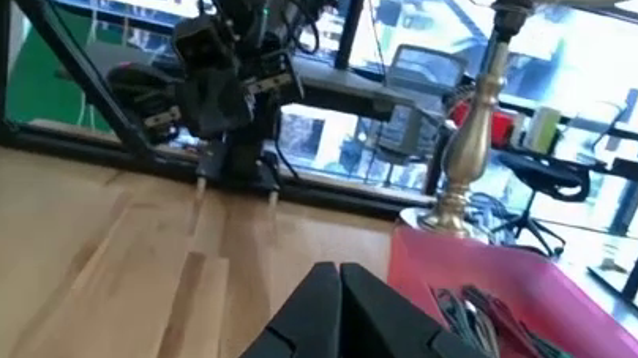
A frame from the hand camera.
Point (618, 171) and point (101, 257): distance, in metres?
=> 2.722 metres
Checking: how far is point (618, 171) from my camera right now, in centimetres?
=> 260.5 centimetres
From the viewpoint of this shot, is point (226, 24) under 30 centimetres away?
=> no
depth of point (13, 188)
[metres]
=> 0.583 metres
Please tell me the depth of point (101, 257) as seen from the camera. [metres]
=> 0.483 metres
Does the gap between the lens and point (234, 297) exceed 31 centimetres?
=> yes
